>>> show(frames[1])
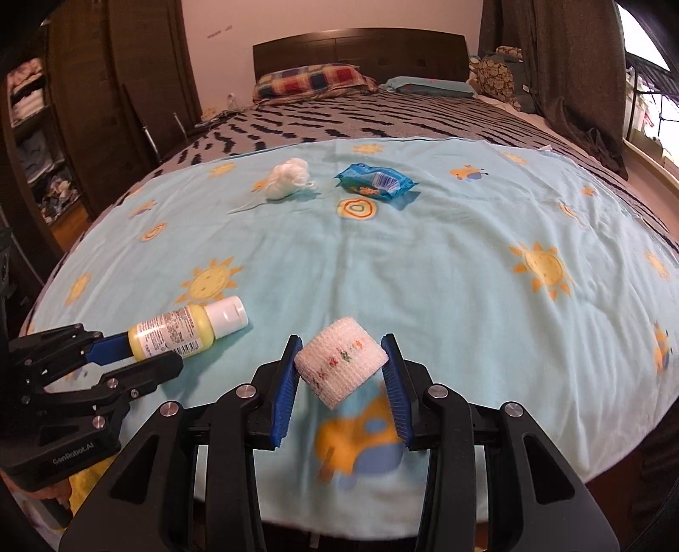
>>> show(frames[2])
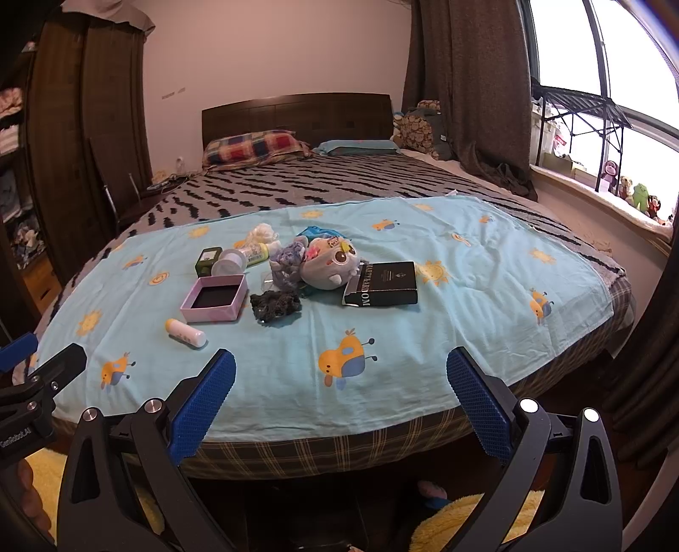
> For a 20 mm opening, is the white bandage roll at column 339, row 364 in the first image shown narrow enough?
no
